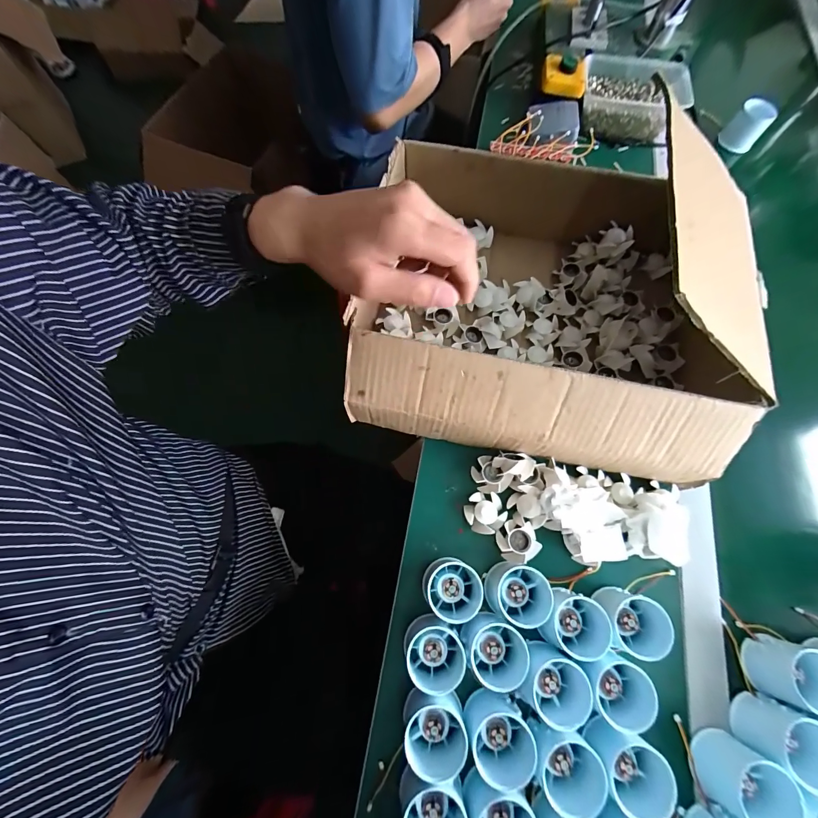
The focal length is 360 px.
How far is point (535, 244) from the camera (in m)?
0.35
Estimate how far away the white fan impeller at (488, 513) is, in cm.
40.2
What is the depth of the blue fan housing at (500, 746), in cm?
31.7
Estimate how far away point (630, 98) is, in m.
0.59
